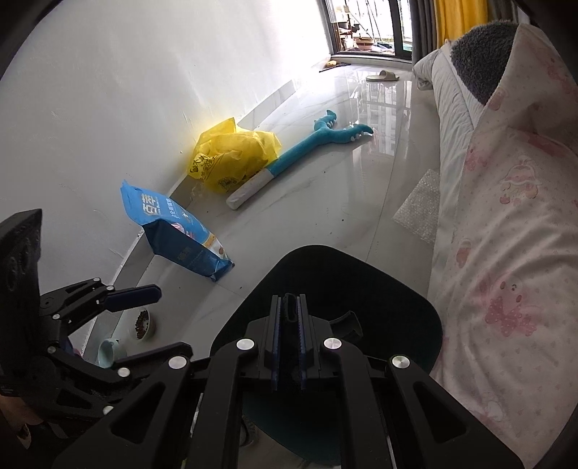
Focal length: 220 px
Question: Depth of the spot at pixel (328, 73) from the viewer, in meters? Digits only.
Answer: 1.328

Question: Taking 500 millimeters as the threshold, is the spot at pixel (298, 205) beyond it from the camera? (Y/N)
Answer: Y

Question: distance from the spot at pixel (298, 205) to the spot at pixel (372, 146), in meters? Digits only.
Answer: 0.396

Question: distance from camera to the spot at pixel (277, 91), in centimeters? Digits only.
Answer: 107.2

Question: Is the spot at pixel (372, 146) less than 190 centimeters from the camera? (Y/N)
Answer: Y

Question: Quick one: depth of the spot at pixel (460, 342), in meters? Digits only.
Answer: 0.130

